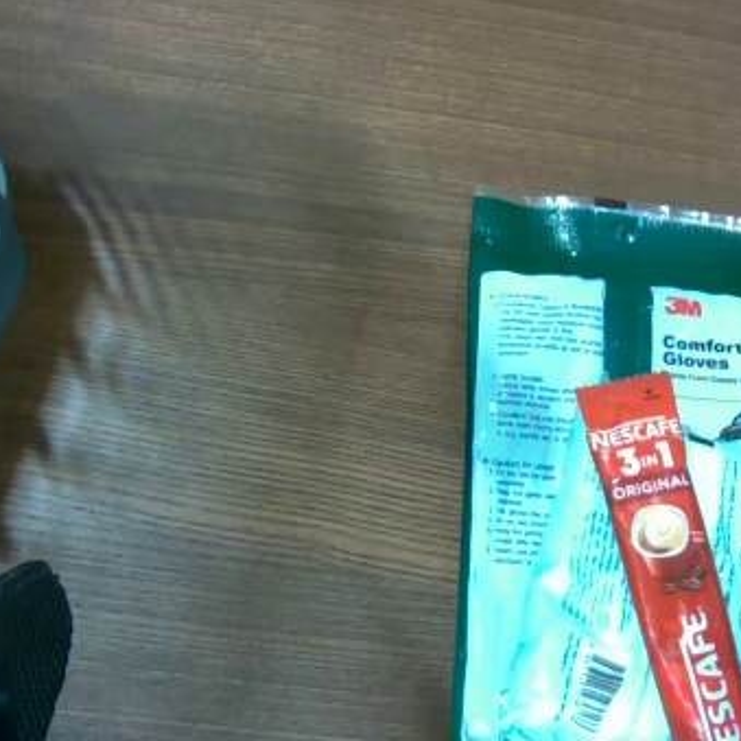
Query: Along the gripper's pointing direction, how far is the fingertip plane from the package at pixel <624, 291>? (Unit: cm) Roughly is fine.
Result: It's 20 centimetres.
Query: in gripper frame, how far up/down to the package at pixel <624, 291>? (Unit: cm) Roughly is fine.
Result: It's 4 centimetres down in the gripper's frame.
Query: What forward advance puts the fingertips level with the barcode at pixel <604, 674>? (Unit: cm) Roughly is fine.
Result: That'd be 8 centimetres.
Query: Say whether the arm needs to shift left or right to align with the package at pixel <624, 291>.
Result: I'd say right.
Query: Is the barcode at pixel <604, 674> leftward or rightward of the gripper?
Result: The barcode at pixel <604, 674>? right.
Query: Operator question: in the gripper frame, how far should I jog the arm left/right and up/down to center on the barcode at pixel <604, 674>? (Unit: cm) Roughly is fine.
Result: You'd move 5 centimetres right and 12 centimetres down.
